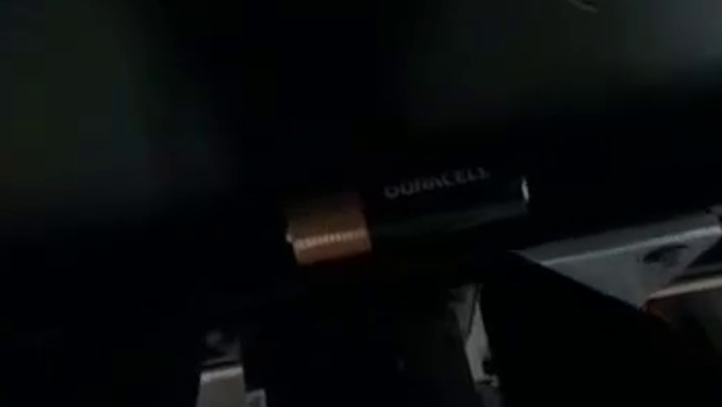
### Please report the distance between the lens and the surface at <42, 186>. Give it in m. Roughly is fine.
0.12 m.

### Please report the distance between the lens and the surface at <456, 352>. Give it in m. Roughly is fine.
0.15 m.

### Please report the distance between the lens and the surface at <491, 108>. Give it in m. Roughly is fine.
0.13 m.

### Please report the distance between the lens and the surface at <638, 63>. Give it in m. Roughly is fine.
0.12 m.

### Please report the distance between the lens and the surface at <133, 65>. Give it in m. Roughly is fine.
0.09 m.

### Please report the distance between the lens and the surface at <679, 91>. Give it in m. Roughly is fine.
0.13 m.

